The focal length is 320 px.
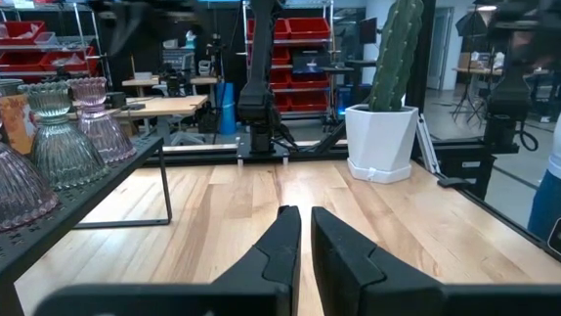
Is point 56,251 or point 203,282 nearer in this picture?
point 203,282

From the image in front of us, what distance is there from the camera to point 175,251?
0.421 m

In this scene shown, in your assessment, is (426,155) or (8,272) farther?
(426,155)

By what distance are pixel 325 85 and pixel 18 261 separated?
479.8 centimetres

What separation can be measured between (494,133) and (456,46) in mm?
4018

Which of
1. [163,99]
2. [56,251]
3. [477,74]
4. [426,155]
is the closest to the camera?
[56,251]

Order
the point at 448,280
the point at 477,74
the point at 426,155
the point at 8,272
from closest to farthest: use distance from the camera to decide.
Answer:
the point at 8,272
the point at 448,280
the point at 426,155
the point at 477,74

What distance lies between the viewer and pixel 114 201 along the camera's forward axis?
0.577 m

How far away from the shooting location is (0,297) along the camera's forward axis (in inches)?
6.73

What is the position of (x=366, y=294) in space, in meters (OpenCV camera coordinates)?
(0.016, 0.025, 0.057)

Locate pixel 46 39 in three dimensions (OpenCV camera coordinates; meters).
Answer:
(-2.970, -1.499, 3.997)

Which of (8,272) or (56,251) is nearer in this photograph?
(8,272)

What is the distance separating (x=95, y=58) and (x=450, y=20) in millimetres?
4575

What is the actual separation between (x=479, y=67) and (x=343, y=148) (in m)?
4.260

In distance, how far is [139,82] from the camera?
4.190 metres

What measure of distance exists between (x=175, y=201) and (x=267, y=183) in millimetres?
181

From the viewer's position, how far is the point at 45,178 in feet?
0.834

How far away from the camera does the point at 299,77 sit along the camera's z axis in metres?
4.860

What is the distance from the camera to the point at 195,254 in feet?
1.354

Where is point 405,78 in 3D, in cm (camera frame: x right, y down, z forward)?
(23.4, -14.9, 60.0)

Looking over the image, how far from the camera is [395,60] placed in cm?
58.6

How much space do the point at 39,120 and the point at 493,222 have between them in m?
0.591

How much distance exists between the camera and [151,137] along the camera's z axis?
1.525ft
